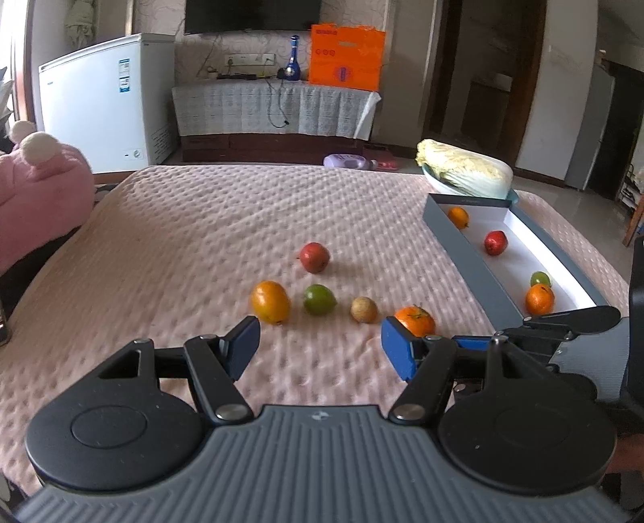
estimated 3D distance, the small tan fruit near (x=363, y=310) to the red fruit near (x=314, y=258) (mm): 79
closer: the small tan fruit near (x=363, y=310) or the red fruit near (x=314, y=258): small tan fruit
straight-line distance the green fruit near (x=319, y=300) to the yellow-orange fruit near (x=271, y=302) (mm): 43
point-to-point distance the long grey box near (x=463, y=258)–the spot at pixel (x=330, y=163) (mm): 1491
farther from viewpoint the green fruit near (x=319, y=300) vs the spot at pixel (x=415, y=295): spot at pixel (x=415, y=295)
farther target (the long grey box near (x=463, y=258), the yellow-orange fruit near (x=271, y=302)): long grey box
